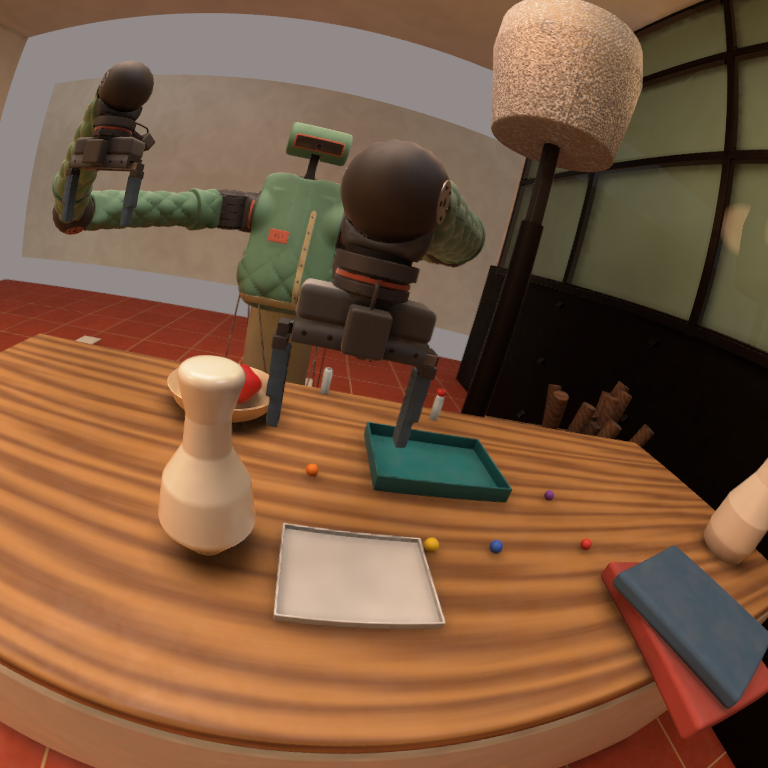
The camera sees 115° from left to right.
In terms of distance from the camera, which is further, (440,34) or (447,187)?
(440,34)

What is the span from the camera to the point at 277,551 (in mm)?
406

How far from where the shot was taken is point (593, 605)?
1.344 feet

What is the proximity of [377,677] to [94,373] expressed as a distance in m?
0.77

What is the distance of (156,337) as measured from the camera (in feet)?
9.44

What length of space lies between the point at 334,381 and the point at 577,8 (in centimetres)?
277.7

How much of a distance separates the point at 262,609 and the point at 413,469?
0.38 metres

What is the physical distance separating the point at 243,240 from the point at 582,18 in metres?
5.93

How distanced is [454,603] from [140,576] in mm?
350

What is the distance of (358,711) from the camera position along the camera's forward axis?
0.24 m

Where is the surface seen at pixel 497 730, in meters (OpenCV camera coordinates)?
(0.106, 0.324, 0.242)

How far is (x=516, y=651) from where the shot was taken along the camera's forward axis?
13.07 inches

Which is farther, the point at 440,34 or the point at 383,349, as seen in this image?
the point at 440,34

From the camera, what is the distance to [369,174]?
0.24 meters

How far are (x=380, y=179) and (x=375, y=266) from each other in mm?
64

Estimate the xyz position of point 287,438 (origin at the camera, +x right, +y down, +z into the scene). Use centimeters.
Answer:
(-16.9, 9.5, 65.0)

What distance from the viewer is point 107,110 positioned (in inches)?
13.60

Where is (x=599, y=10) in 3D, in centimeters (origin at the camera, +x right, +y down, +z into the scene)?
(67.0, -116.1, 63.5)

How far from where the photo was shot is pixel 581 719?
0.30 meters

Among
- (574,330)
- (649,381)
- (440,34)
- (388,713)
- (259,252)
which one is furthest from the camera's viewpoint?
(440,34)

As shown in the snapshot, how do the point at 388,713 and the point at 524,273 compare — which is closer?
the point at 388,713

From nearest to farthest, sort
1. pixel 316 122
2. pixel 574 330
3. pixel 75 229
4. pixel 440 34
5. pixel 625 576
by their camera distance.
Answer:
pixel 625 576
pixel 75 229
pixel 574 330
pixel 440 34
pixel 316 122

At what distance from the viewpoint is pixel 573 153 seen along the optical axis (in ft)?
3.38
